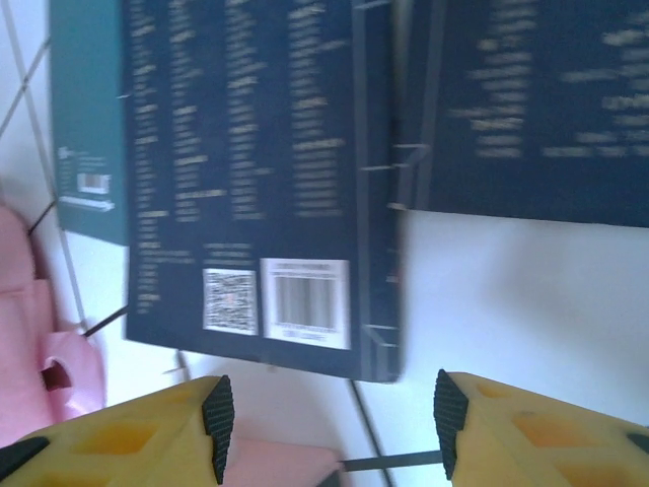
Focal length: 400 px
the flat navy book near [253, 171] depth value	0.15 m.
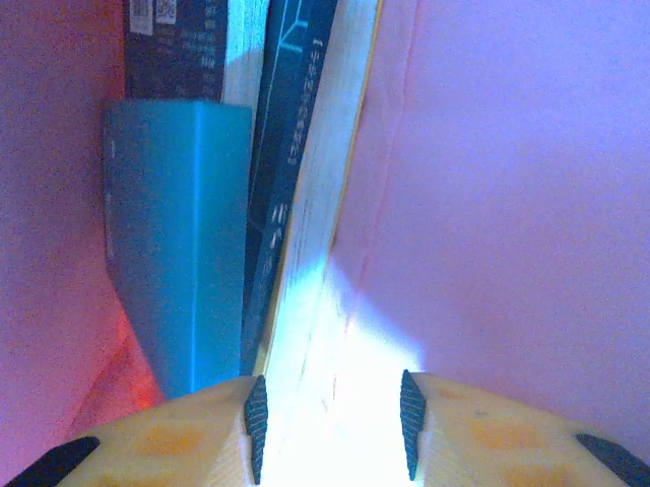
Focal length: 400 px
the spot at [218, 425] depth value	0.07 m.
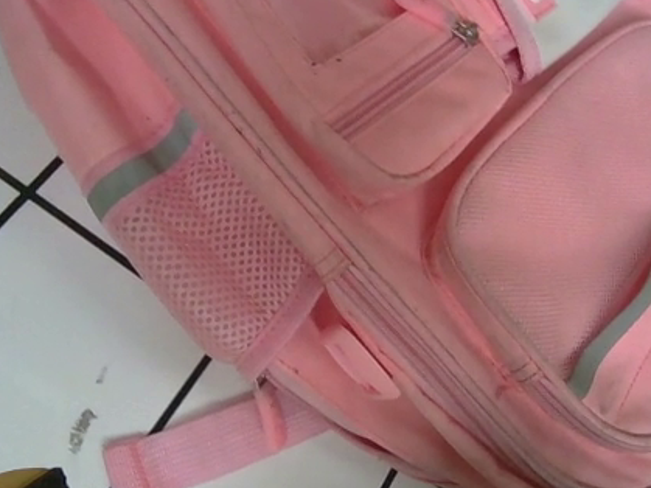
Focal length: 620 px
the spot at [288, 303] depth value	0.23 m.
